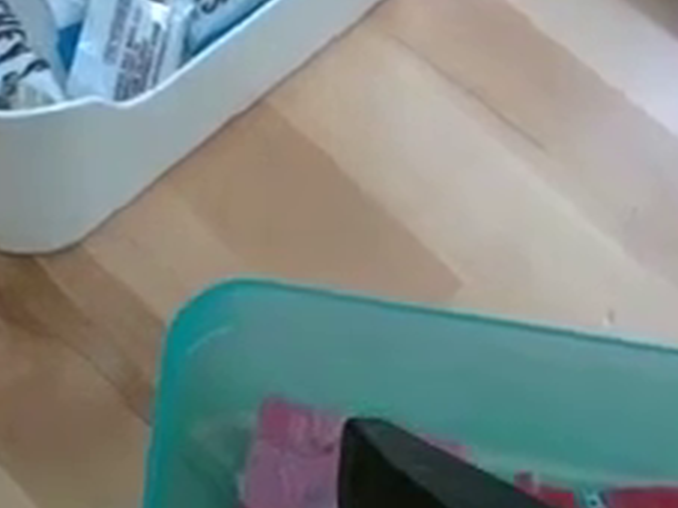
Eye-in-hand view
[request] Distance of the white tray near (34, 165) from the lens in inches?
[reply] 8.5 inches.
[request] Distance of the green tray near (452, 360) from the lens in inches?
[reply] 8.6 inches.
[request] Distance of the point at (327, 231) from the lens in inches?
[reply] 11.3 inches.
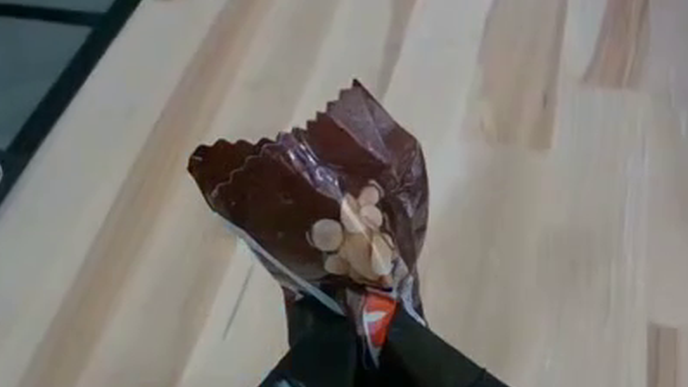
[request] Distance of the point at (113, 244) from the lens in inches?
[reply] 10.7 inches.
[request] Distance of the dark brown-red bar near (329, 211) from the lens in inches?
[reply] 3.8 inches.
[request] Distance of the point at (664, 253) from the lens in inches?
[reply] 9.5 inches.
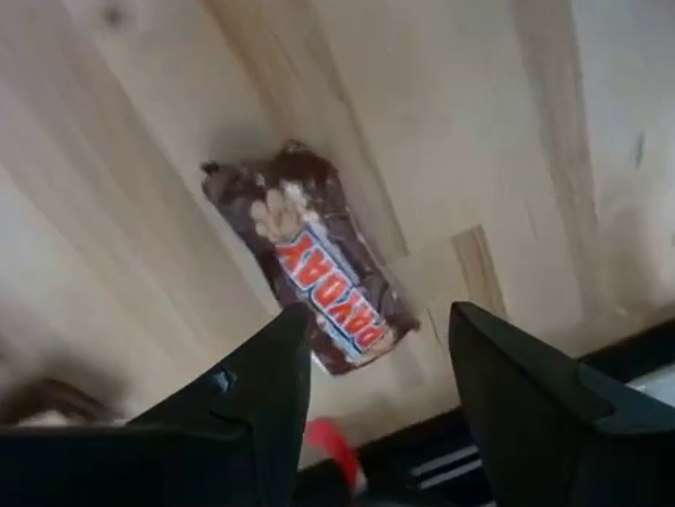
[request] Distance of the point at (45, 40) from the lens in inches?
[reply] 5.0 inches.
[request] Distance of the brown bar near (318, 274) from the lens in inches?
[reply] 6.0 inches.
[request] Distance of the point at (117, 470) from the lens in inches?
[reply] 1.4 inches.
